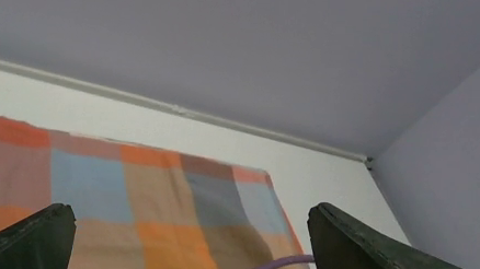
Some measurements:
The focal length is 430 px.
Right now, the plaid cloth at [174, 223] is 44 centimetres from the gripper tips.
